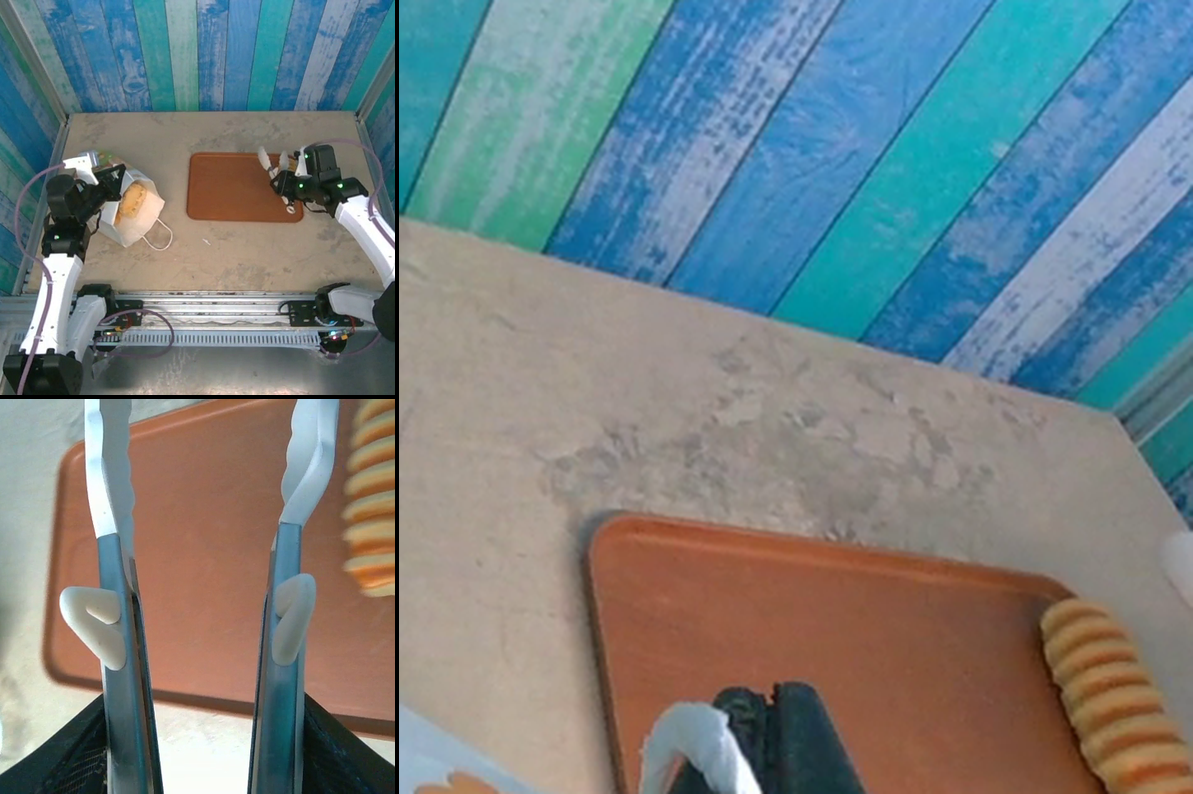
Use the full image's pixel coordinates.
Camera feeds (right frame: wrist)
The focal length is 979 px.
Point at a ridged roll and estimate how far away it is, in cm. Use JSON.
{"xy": [1124, 715], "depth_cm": 56.2}
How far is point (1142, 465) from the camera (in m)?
0.92
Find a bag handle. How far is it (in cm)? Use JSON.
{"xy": [697, 763], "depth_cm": 7.6}
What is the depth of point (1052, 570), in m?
0.70
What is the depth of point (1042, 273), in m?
0.82
